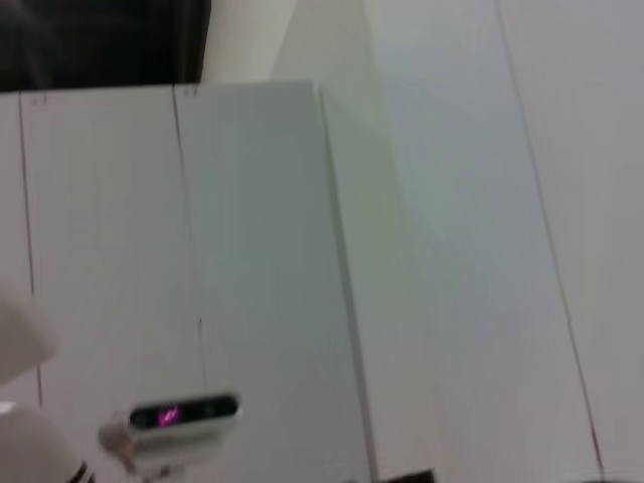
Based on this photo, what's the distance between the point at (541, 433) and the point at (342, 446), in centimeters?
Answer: 73.2 cm
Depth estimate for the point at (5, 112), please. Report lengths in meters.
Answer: 1.412 m
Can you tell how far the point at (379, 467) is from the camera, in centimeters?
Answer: 133.6 cm
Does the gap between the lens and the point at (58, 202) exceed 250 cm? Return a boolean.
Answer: false
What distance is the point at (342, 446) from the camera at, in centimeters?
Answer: 139.1 cm
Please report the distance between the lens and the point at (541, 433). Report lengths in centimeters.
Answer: 73.4 cm
